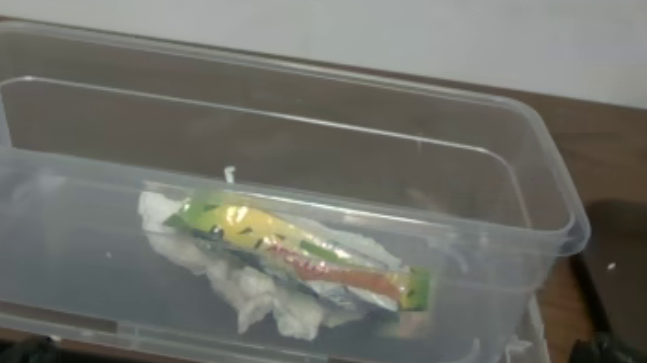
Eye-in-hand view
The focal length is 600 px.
**how far the surface at (x=507, y=316) from the surface at (x=185, y=251)
In inches, please.**
5.9 inches

**I want the one farther from the camera, the surface at (x=317, y=83) or the surface at (x=432, y=247).**
the surface at (x=317, y=83)

**The surface at (x=297, y=312) — depth, in inches?**
11.4 inches

**distance camera the surface at (x=539, y=242)
In inches, please.**
9.6 inches

**Which one is more distant from the lens: the surface at (x=507, y=316) or the surface at (x=572, y=78)?**
the surface at (x=572, y=78)

**How far is the surface at (x=317, y=83) from the surface at (x=432, y=247), in inches?**
5.5 inches

**Less than 23 inches between the lens and the surface at (x=185, y=251)? Reply YES or NO.**
YES

